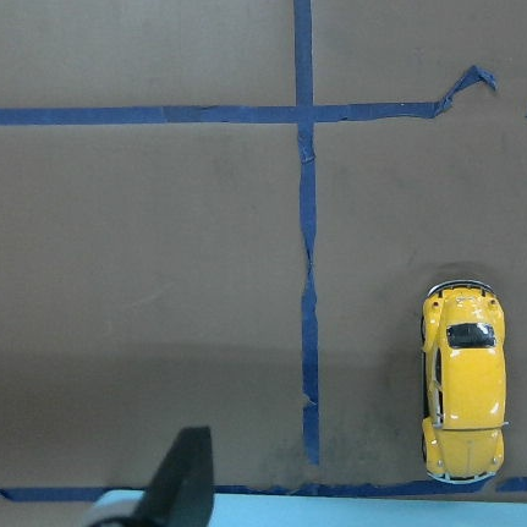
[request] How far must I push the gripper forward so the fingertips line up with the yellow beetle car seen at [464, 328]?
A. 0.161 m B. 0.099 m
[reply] A
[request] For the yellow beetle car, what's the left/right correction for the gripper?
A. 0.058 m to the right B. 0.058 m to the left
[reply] A
